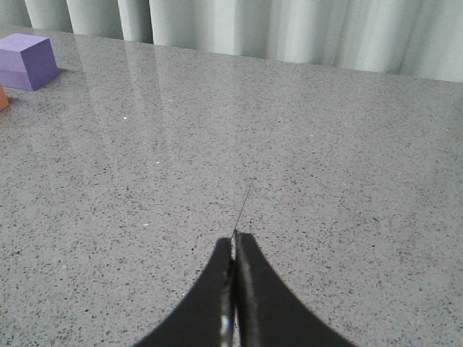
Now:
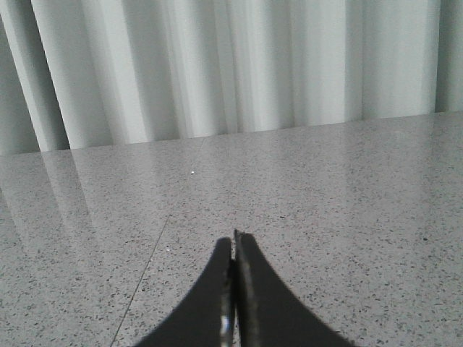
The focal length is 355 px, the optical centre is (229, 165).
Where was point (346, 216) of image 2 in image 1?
[447, 240]
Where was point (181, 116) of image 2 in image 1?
[276, 31]
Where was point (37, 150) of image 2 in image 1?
[120, 38]
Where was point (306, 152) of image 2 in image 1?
[413, 122]
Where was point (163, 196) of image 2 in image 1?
[248, 148]
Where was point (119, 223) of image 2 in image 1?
[203, 173]
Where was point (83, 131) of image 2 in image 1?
[169, 26]
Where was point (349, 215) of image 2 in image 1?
[451, 240]
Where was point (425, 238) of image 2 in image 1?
out of view
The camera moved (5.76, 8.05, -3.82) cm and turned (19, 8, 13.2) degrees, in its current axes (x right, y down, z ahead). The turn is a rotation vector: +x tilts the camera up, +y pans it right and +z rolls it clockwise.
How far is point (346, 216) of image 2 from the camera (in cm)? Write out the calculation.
Same point in image 1: (447, 240)
Lens distortion: small
Corrected for the turn = (447, 240) rotated by (-19, -8, -13.2) degrees = (427, 313)
Shift in y = 313 - 216 = 97 px
Pixels from centre = 313 - 165 = 148 px
Depth = (focal length * move down - pixels from centre * move ahead) / shift = (355 * 8.05 - 148 * (-3.82)) / 97 = (2857.75 - (-565.36)) / 97 = 3423.11 / 97 = 35.3 cm
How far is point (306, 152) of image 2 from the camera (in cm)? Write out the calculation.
Same point in image 1: (413, 122)
Lens distortion: small
Corrected for the turn = (413, 122) rotated by (-19, -8, -13.2) degrees = (353, 206)
Shift in y = 206 - 152 = 54 px
Pixels from centre = 206 - 165 = 41 px
Depth = (focal length * move down - pixels from centre * move ahead) / shift = (355 * 8.05 - 41 * (-3.82)) / 54 = (2857.75 - (-156.62)) / 54 = 3014.37 / 54 = 55.8 cm
